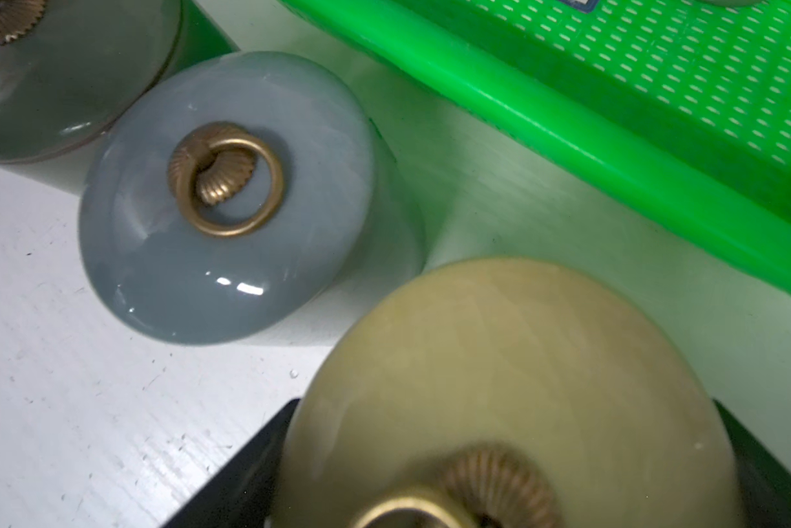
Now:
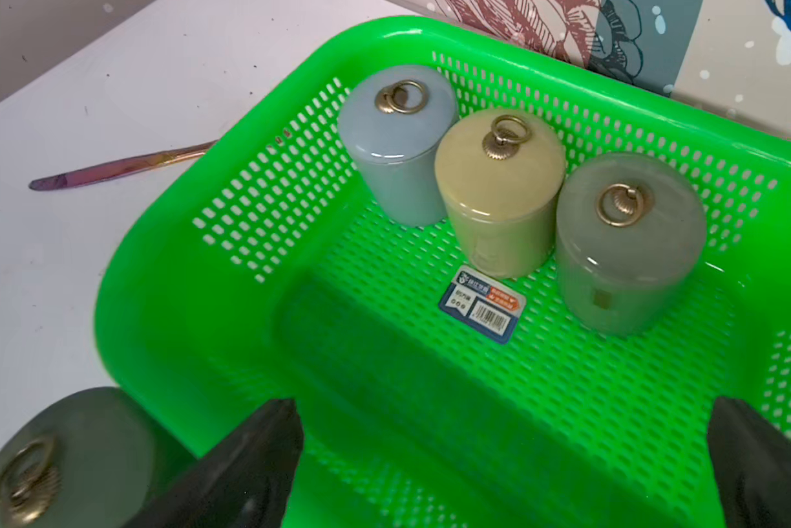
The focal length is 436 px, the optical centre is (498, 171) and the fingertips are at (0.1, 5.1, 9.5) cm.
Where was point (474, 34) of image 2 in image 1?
out of view
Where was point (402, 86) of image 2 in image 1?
out of view
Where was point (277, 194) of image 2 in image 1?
out of view
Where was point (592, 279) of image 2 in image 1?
out of view
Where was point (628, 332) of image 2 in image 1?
[742, 2]
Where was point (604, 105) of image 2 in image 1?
out of view
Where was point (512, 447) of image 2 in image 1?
[600, 109]
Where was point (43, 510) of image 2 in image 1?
[24, 33]
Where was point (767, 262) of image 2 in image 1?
out of view
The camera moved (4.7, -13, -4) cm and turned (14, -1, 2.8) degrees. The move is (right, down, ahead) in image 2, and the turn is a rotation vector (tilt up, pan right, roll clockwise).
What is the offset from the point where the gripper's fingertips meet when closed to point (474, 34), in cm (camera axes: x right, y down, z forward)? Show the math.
In image 1: out of view, so can't triangulate
Depth ~ 31.8 cm
Right of the camera ~ -1.7 cm
Down from the camera ~ -9.3 cm
Offset = (right, down, depth) - fingertips = (-1.7, -9.3, 31.8) - (0.1, 5.1, 9.5) = (-1.8, -14.4, 22.3) cm
Would the fingertips close on that exact spot? no
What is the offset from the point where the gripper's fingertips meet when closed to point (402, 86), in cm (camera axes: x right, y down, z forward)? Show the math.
In image 1: out of view, so can't triangulate
Depth ~ 28.6 cm
Right of the camera ~ -6.3 cm
Down from the camera ~ -5.2 cm
Offset = (right, down, depth) - fingertips = (-6.3, -5.2, 28.6) - (0.1, 5.1, 9.5) = (-6.4, -10.3, 19.1) cm
Would the fingertips close on that exact spot? no
